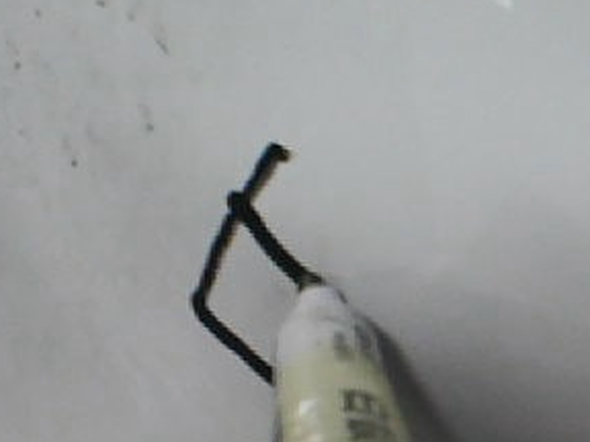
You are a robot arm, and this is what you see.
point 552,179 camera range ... 14.2 centimeters.
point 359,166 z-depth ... 16.4 centimeters.
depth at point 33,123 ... 21.6 centimeters.
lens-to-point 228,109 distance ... 18.1 centimeters.
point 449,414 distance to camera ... 15.7 centimeters.
